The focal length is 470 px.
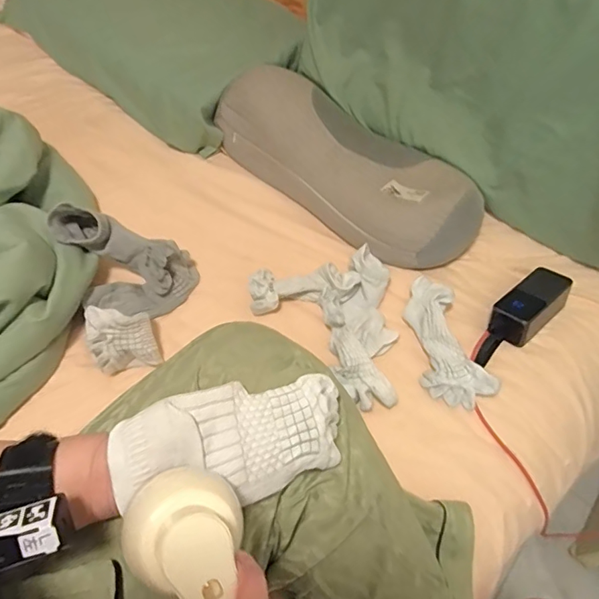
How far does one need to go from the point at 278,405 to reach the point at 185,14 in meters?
0.878

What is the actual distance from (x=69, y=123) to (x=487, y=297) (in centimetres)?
80.7

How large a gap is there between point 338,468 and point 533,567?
795 millimetres

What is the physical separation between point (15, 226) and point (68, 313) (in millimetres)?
151

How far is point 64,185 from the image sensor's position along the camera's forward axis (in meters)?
0.757

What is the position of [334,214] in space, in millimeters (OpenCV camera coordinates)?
(54, -132, 736)

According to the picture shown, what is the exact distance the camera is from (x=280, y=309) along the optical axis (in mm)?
681

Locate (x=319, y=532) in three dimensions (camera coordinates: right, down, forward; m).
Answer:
(0.017, 0.197, 0.400)

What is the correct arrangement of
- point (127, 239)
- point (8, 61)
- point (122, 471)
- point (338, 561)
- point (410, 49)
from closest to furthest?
point (122, 471)
point (338, 561)
point (127, 239)
point (410, 49)
point (8, 61)

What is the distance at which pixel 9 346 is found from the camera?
0.555 metres

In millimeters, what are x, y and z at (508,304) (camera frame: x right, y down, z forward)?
(291, 7, 661)

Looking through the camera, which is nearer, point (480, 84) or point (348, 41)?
point (480, 84)

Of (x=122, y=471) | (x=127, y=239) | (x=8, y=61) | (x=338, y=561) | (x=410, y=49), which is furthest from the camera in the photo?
(x=8, y=61)

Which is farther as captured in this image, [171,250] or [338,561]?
[171,250]

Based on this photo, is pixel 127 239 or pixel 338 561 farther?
pixel 127 239

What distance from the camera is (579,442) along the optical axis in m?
0.634

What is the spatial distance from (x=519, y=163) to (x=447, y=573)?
1.823 ft

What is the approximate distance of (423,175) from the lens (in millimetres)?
721

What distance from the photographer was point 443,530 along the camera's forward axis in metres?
0.515

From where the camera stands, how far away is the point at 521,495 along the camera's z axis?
0.571 metres

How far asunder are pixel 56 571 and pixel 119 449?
102mm

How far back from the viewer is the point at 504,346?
66.0 centimetres

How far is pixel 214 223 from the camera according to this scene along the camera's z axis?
790mm
